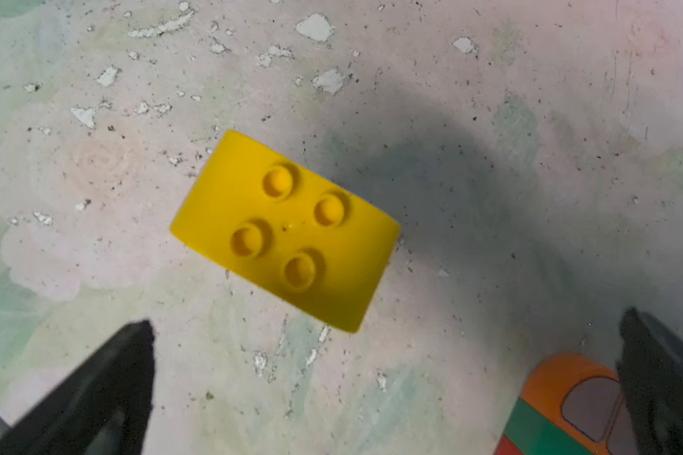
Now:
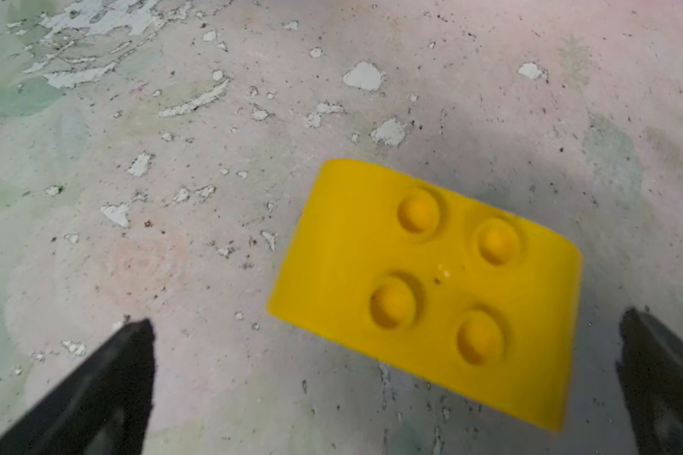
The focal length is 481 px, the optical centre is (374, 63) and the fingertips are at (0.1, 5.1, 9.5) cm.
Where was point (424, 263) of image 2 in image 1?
[276, 216]
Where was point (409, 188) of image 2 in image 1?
[274, 164]
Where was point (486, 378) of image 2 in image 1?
[300, 295]
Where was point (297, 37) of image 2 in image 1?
out of view
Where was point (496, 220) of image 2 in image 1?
[331, 195]
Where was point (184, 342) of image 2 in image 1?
[134, 227]
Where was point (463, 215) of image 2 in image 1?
[309, 188]
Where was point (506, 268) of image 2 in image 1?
[331, 228]
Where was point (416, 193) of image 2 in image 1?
[279, 169]
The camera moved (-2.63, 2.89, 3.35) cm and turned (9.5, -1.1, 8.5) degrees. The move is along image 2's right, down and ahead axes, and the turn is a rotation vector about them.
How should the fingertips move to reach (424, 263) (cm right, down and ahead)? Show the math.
Match in image 1: (276, 216)
Lens distortion: small
Corrected for the turn = (276, 216) rotated by (-9.5, 1.1, -8.5) degrees = (310, 322)
Shift in x = 310 − 424 = -114 px
Pixels from centre = 310 − 374 = -64 px
Depth = (focal length × move right − pixels from centre × move ahead) / shift = (481 × (-2.63) − (-64) × 3.35) / (-114) = (-1265.03 − (-214.4)) / (-114) = -1050.63 / (-114) = 9.2 cm
Right of the camera ≈ 1.0 cm
Down from the camera ≈ 3.6 cm
Offset = (right, down, depth) − fingertips = (1.0, 3.6, 9.2) − (0.1, 5.1, 9.5) = (0.9, -1.5, -0.3) cm
Between the fingers? maybe
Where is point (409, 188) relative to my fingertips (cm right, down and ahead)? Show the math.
Match in image 1: (274, 164)
Lens distortion: small
Corrected for the turn = (274, 164) rotated by (-9.5, 1.1, -8.5) degrees = (301, 264)
Shift in x = 301 − 409 = -108 px
Pixels from centre = 301 − 374 = -73 px
Depth = (focal length × move right − pixels from centre × move ahead) / shift = (481 × (-2.63) − (-73) × 3.35) / (-108) = (-1265.03 − (-244.55)) / (-108) = -1020.48 / (-108) = 9.4 cm
Right of the camera ≈ 0.7 cm
Down from the camera ≈ 2.3 cm
Offset = (right, down, depth) − fingertips = (0.7, 2.3, 9.4) − (0.1, 5.1, 9.5) = (0.6, -2.8, -0.1) cm
Between the fingers? no
